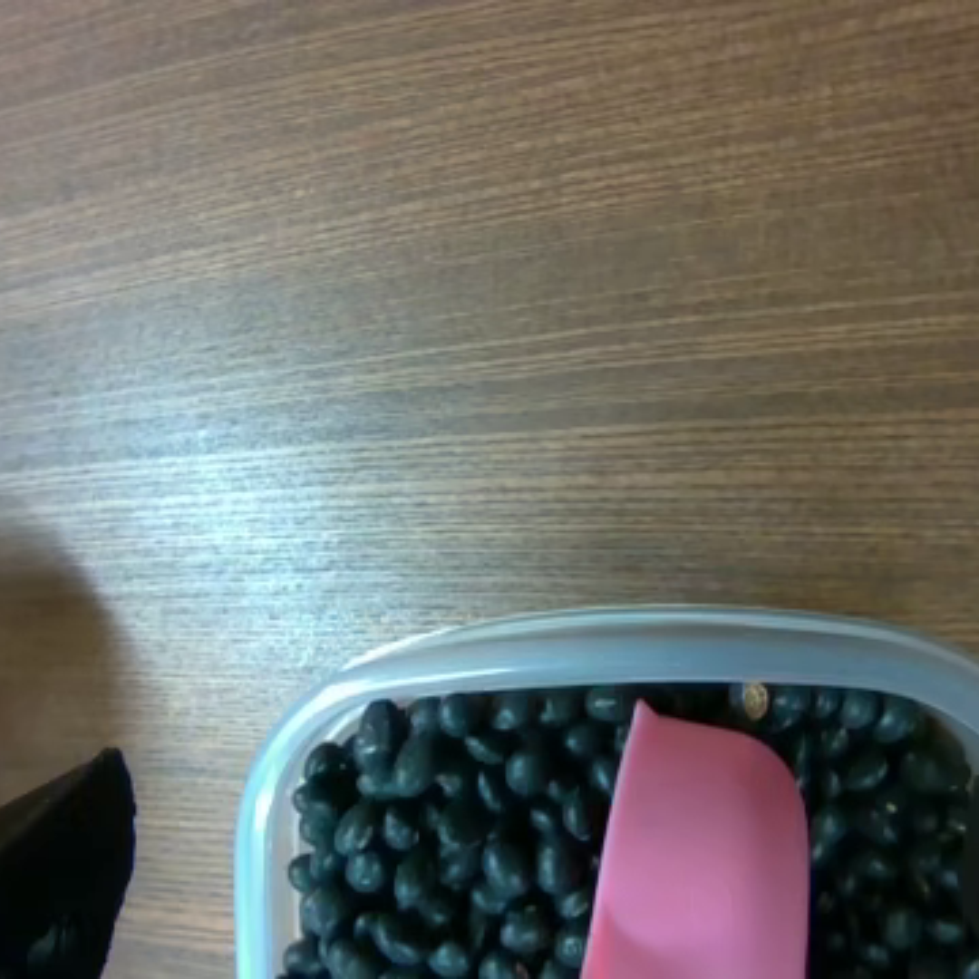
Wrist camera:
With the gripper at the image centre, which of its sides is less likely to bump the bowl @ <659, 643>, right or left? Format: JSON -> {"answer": "left"}
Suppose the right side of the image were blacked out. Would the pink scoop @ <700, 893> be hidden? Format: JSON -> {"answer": "yes"}
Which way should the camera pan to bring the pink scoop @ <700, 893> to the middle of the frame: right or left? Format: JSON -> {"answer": "right"}
